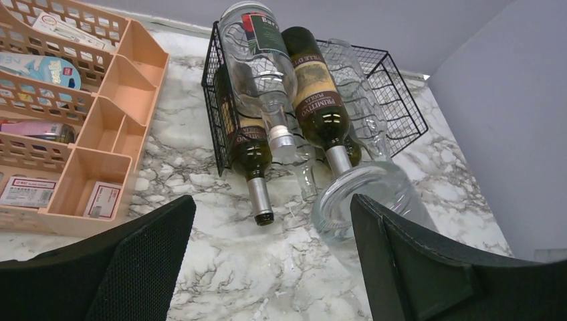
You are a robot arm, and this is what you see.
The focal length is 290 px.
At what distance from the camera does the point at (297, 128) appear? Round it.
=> 0.47 meters
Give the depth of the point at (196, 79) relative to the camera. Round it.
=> 0.56 meters
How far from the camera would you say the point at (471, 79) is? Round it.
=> 0.84 meters
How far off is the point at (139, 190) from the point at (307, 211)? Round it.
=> 0.28 meters
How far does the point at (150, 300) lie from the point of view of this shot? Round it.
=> 0.10 meters
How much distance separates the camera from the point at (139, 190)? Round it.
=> 0.43 meters
